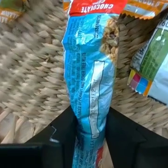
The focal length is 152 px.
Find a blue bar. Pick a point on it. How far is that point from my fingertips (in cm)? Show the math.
Where the fingertips would meet: at (90, 111), depth ≈ 11.0 cm
Blue bar: at (89, 88), depth ≈ 7.9 cm
Forward = object depth − fingertip depth = 7.9 − 11.0 = -3.1 cm
Right of the fingertips ≈ -0.3 cm
Down from the fingertips ≈ -1.7 cm
Total distance = √(forward² + right² + down²) = √((-3.1)² + (-0.3)² + (-1.7)²) = 3.5 cm
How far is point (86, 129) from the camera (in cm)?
8.5
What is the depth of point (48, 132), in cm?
6.7
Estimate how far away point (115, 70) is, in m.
0.079
